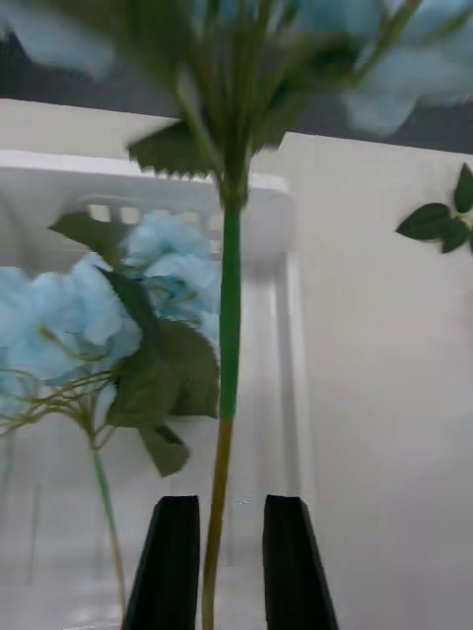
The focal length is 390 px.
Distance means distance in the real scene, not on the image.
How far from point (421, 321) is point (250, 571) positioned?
31.3 cm

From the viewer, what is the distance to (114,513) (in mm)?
324

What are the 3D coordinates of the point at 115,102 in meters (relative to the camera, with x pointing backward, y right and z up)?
(-0.458, -0.142, 0.255)

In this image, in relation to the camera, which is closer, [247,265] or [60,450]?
[60,450]

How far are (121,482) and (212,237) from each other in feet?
0.766

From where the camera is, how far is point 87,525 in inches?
12.48

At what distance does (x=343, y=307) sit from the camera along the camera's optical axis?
428mm

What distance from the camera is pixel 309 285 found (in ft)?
1.406

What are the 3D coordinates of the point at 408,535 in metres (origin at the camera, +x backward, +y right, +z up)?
(-0.369, 0.168, -0.213)

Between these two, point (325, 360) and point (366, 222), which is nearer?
point (325, 360)

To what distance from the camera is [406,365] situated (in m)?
0.421

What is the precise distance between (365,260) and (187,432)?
0.278 metres

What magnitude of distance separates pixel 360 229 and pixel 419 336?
14.2cm

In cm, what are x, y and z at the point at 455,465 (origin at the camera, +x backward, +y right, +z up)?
(-39.8, 23.0, -15.6)

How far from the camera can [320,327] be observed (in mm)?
416

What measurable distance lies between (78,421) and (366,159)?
455 mm

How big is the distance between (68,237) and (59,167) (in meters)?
0.064

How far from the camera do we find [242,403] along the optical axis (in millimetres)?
371

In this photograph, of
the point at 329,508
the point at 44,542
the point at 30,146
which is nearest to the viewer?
the point at 44,542

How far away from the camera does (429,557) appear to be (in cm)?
36.7

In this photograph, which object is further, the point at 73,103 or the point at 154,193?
the point at 73,103

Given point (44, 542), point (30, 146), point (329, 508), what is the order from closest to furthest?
point (44, 542)
point (329, 508)
point (30, 146)

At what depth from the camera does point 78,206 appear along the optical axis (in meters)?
0.316
